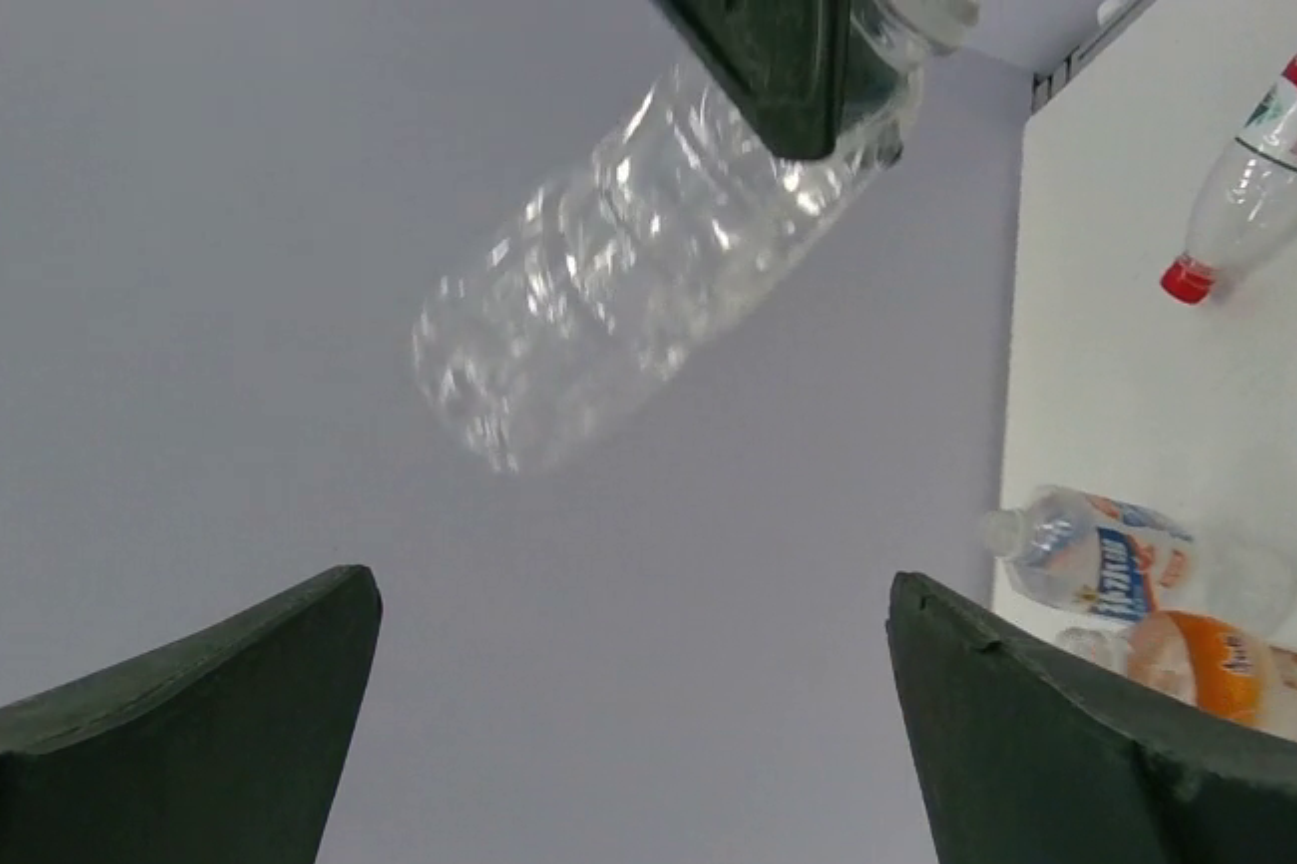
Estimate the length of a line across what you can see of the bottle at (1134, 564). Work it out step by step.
Actual size ≈ 19.6 cm
Endpoints: (984, 530), (1291, 601)
Size in the image = sqrt((1291 - 984)^2 + (601 - 530)^2) = 315 px
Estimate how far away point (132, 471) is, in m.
0.635
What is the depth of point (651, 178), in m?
0.202
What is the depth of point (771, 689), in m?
0.741
